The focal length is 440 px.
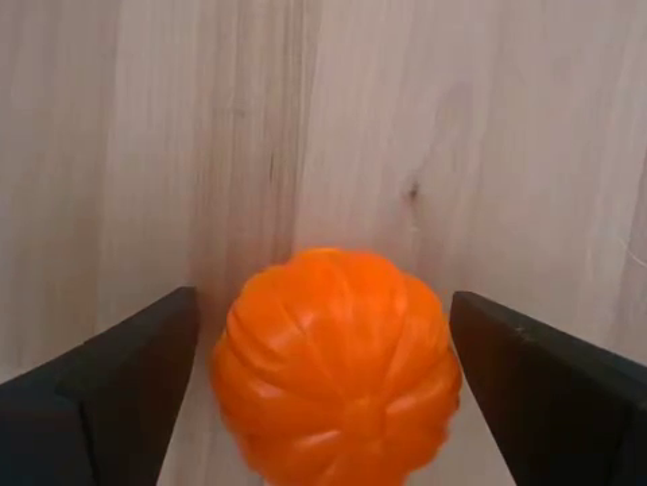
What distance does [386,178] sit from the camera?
0.112m

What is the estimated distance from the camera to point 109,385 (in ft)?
0.203

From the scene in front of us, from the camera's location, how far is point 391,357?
79 mm

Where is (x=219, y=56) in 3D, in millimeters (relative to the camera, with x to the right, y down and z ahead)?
(-25, -44, 100)

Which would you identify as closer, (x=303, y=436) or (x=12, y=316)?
(x=303, y=436)

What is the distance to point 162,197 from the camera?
10.1 centimetres

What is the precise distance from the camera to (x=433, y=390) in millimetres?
82

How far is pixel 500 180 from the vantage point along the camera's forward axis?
0.389 feet

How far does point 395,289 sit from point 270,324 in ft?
0.082

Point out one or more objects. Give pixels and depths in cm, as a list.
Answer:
- orange ribbed toy fruit [334,365]: 7.6 cm

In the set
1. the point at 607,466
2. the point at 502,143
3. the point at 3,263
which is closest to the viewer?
the point at 607,466

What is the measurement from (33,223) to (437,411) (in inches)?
3.78

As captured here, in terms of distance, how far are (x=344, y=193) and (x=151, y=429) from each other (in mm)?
68

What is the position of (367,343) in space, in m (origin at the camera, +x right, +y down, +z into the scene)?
(0.008, 0.018, 0.078)

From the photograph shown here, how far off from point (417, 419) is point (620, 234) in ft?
0.292

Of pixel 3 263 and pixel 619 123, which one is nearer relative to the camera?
pixel 3 263

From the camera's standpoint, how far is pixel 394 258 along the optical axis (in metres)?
0.115

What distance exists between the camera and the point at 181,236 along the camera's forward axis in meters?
0.103
